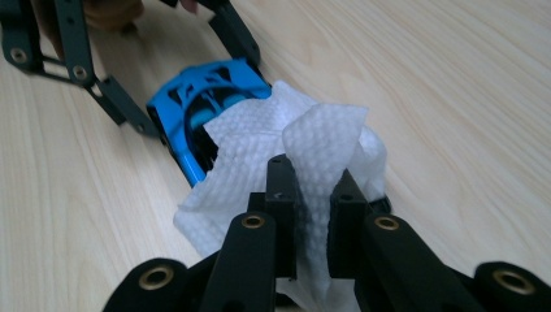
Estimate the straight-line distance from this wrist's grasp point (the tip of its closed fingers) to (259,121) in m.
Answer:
0.029

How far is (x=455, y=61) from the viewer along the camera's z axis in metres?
0.192

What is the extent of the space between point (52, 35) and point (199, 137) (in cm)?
9.4

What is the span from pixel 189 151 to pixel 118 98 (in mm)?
45

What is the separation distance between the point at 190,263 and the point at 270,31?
0.171 metres

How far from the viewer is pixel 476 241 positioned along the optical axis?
0.134 meters

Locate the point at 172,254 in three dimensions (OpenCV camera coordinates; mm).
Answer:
(-50, 48, 137)

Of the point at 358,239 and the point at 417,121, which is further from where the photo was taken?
the point at 417,121

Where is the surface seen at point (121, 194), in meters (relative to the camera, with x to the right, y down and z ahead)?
(-0.084, 0.021, 0.154)

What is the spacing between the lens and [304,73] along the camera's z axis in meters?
0.193

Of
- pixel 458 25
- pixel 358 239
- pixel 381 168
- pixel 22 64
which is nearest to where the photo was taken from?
pixel 358 239

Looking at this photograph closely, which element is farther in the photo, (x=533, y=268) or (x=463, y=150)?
(x=463, y=150)

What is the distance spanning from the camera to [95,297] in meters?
0.129

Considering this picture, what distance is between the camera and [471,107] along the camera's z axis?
0.173 m

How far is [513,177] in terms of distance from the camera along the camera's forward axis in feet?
0.490

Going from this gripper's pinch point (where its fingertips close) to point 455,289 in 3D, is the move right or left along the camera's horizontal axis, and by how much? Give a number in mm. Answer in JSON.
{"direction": "right", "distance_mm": 22}

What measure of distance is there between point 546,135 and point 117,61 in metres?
0.281

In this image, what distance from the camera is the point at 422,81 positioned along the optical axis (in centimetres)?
18.5

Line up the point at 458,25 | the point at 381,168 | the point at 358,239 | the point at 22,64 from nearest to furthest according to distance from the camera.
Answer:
the point at 358,239 → the point at 381,168 → the point at 22,64 → the point at 458,25

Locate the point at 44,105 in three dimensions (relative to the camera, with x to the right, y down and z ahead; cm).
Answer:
(-15.4, -3.3, 18.8)

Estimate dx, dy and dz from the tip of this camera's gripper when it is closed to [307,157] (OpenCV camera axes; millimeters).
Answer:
(1, -6, -26)

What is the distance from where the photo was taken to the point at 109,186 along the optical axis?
0.157 meters

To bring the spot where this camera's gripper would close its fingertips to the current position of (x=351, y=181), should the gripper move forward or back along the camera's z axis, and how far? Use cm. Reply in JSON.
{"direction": "back", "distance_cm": 3.2}

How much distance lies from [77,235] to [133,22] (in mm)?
172

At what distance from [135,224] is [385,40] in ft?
0.665

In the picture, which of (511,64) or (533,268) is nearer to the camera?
(533,268)

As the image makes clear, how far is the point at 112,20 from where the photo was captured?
18.9cm
